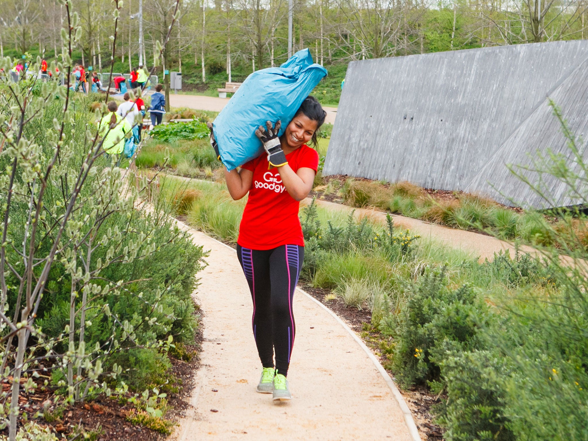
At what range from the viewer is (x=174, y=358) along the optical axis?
13.2 ft

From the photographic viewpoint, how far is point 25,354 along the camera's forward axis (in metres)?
3.25

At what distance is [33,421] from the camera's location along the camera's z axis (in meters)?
2.64

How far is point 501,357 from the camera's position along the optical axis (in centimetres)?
289

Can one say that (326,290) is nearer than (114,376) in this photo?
No

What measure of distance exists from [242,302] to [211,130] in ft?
7.25

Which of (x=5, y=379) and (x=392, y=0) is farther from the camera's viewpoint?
(x=392, y=0)

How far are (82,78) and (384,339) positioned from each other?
3021mm

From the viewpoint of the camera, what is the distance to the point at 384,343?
455 centimetres

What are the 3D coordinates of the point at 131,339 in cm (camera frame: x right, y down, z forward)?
(-65, 48, 244)

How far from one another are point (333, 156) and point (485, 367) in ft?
37.3

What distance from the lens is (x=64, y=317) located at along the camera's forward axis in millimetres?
3225

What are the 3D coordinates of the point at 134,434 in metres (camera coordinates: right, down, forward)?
(-0.75, 1.01, 2.84)

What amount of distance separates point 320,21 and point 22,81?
113 ft

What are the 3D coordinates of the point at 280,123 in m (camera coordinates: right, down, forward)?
(-0.08, -0.54, 3.36)

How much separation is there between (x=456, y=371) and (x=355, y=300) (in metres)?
2.64

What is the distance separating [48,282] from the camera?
11.0ft

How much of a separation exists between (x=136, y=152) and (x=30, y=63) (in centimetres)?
60

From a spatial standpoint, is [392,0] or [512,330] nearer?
[512,330]

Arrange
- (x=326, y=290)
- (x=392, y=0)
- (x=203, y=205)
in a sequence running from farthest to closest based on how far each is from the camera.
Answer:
(x=392, y=0) → (x=203, y=205) → (x=326, y=290)

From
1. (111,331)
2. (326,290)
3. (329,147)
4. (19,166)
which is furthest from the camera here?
(329,147)

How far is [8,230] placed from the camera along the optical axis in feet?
11.5

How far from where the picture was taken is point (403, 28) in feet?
81.6
